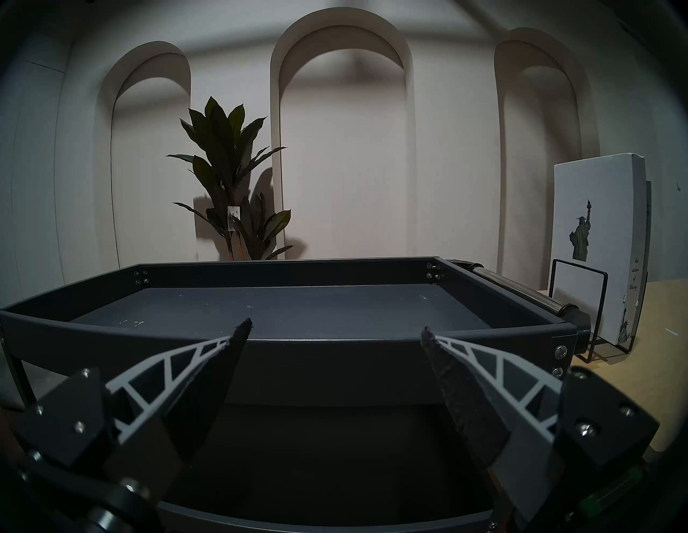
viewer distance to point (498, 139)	1.35 m.
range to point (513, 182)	1.57 m.
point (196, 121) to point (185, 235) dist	0.85 m.
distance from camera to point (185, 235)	1.67 m.
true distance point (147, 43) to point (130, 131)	0.61 m.
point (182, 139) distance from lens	1.56 m.
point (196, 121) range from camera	1.06 m.
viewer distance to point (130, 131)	1.56 m.
